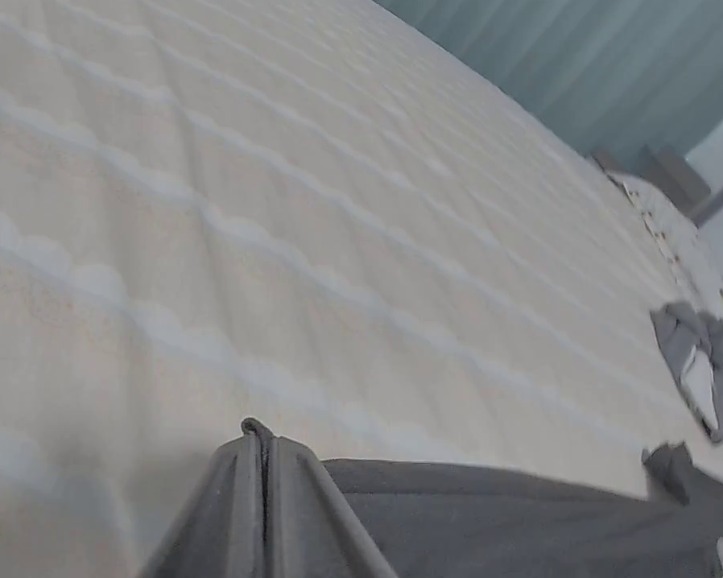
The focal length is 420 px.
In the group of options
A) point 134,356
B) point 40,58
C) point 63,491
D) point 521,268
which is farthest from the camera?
point 521,268

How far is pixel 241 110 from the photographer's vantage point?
0.297 meters

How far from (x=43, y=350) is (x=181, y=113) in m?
0.191

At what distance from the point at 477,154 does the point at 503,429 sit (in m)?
0.417

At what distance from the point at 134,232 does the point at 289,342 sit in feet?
0.312

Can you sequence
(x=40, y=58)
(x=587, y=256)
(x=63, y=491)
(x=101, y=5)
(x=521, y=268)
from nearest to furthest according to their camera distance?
1. (x=63, y=491)
2. (x=40, y=58)
3. (x=101, y=5)
4. (x=521, y=268)
5. (x=587, y=256)

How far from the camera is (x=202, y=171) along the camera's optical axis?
23.4 cm

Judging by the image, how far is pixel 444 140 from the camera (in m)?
0.531

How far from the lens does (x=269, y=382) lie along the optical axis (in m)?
0.187

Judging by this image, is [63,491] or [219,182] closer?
[63,491]

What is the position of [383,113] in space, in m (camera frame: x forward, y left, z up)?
(0.461, -0.031, 0.199)

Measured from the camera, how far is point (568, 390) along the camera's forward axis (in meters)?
0.355

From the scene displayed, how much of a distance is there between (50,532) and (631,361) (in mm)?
583

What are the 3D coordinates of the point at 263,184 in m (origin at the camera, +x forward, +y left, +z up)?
(0.262, 0.063, 0.068)

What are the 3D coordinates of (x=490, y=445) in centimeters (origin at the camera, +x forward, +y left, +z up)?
(25.7, -8.2, -9.7)

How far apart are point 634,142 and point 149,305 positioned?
6.785 ft

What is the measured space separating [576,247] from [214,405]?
58.8 cm

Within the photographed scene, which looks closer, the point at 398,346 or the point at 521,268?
the point at 398,346

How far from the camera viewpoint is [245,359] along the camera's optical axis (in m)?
0.186

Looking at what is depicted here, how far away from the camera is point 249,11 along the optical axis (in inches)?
17.36

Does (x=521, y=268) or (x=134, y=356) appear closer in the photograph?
(x=134, y=356)

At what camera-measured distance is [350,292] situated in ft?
0.837

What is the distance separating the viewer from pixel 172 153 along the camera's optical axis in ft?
0.741
